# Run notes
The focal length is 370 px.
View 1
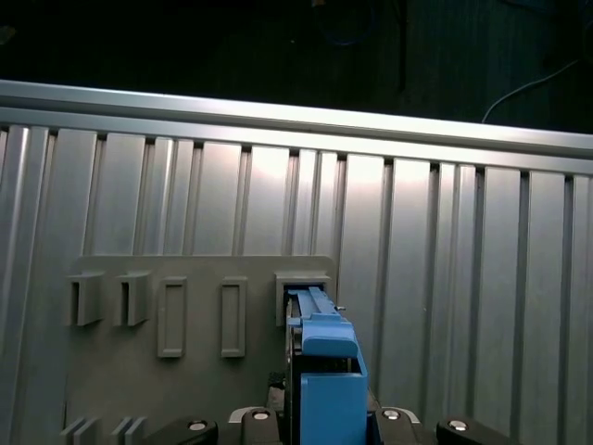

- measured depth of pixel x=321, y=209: 30.2 centimetres.
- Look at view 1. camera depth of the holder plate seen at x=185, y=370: 28.0 centimetres.
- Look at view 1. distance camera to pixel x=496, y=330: 30.3 centimetres.
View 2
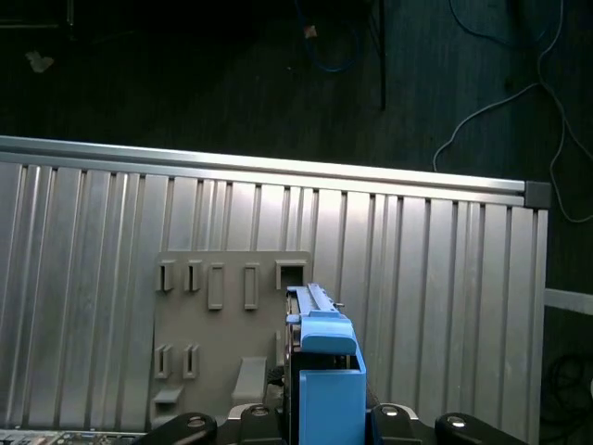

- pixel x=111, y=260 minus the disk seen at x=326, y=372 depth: 37.8 centimetres.
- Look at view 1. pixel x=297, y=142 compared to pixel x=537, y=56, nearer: Pixel x=297, y=142.
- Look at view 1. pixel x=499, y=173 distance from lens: 31.1 centimetres.
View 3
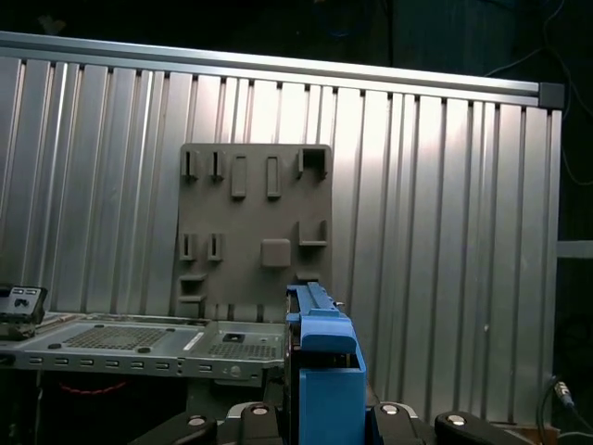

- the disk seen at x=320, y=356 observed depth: 11.7 centimetres.
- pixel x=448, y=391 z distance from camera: 50.2 centimetres.
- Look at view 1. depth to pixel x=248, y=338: 28.3 centimetres.
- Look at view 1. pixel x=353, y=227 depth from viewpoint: 30.3 centimetres.
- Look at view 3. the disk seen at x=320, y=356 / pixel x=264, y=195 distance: 39.3 centimetres.
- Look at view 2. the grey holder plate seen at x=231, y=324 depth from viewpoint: 48.3 centimetres.
